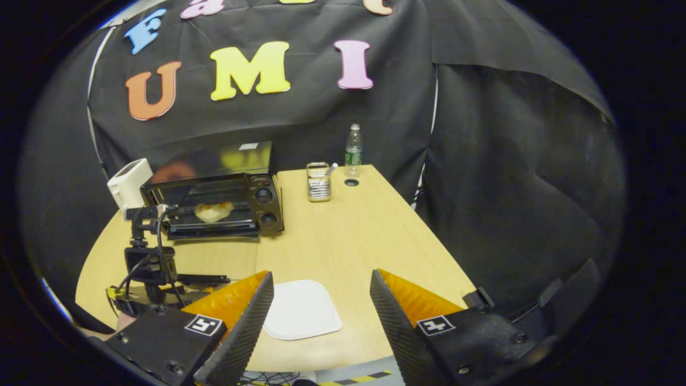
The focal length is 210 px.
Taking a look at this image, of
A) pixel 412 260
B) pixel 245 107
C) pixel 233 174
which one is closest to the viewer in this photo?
pixel 233 174

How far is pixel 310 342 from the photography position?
0.254 m

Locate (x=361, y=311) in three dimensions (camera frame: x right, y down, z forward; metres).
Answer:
(0.041, 0.247, 0.317)

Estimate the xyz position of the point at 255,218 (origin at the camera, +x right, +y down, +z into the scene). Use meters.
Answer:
(-0.205, 0.070, 0.449)

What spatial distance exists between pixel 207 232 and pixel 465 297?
25.11 inches

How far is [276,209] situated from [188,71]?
2.777 feet

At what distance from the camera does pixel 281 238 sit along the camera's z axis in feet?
1.561

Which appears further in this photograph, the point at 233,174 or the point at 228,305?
the point at 233,174

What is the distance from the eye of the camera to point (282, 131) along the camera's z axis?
0.841 meters

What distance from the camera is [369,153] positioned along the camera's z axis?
1005mm

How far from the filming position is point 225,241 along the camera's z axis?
448 mm

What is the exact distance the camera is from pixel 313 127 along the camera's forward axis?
0.871 meters

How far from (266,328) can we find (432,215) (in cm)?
108.3

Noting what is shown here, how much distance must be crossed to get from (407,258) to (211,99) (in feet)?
3.232

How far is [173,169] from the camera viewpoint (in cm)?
39.7

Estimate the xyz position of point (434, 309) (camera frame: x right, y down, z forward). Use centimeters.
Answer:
(5.0, 6.8, 8.2)

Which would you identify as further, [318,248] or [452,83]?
[452,83]

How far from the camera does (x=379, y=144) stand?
995 millimetres

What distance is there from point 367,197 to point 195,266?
1.798 feet

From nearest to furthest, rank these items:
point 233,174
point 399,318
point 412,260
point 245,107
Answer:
point 399,318, point 233,174, point 412,260, point 245,107

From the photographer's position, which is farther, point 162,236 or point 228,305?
point 162,236

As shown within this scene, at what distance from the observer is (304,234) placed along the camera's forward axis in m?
0.496

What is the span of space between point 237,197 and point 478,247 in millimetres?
1036
